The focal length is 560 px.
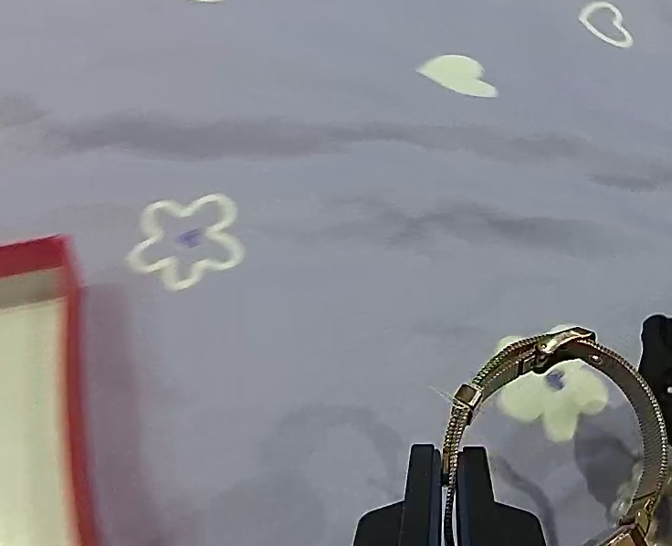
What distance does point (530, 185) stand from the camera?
22.8cm

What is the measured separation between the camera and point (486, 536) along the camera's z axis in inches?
3.29

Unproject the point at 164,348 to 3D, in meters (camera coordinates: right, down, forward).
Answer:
(-0.058, 0.024, 0.183)

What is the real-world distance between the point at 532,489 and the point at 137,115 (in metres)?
0.219

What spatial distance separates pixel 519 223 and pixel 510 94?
0.079m

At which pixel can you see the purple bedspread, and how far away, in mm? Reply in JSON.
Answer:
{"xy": [380, 159], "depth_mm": 229}

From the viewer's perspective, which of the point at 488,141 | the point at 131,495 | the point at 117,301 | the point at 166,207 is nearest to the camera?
the point at 131,495

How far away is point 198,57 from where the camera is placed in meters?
0.248

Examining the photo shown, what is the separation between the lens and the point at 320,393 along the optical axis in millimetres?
178

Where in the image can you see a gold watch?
(640, 442)

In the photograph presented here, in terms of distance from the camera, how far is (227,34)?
0.254 m

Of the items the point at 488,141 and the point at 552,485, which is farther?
the point at 488,141

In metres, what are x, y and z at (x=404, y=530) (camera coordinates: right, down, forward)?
(0.010, 0.044, 0.088)

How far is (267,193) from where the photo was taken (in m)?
0.221

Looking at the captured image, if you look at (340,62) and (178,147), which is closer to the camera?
(178,147)

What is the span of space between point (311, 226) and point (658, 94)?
23.0 centimetres

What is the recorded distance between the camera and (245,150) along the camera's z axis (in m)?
0.230

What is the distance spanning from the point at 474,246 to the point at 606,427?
8.4cm

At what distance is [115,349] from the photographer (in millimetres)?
182
